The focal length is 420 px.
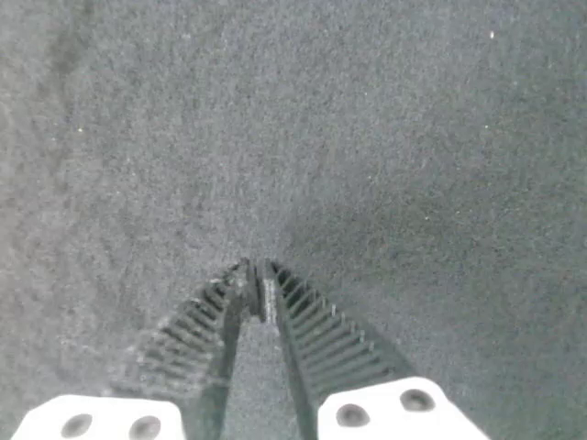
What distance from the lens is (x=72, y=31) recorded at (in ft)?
0.415

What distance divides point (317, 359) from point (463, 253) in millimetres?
78

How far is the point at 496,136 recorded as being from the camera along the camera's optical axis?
13.6 cm

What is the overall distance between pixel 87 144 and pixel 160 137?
0.075ft

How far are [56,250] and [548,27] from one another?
17.4cm

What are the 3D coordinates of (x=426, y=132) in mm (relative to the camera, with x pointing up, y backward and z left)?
(26, -135, -44)

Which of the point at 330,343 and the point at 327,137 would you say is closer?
the point at 330,343

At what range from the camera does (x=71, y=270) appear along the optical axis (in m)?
0.139

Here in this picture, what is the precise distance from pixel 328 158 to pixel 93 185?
7.6 cm

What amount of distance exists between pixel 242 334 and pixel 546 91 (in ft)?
0.419

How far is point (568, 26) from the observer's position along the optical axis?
0.132m

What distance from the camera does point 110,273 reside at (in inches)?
5.48

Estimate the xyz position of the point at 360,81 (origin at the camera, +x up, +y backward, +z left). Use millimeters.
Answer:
(42, -132, -23)

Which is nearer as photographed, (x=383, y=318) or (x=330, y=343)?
(x=330, y=343)

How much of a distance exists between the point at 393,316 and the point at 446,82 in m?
0.080

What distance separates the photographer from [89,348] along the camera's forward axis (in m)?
0.143

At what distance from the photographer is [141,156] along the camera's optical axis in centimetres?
13.3

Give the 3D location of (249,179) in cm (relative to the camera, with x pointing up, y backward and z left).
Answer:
(1.1, -13.6, 1.3)

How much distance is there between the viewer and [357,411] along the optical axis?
2.93 inches

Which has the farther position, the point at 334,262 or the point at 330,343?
the point at 334,262

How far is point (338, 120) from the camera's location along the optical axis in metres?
0.134
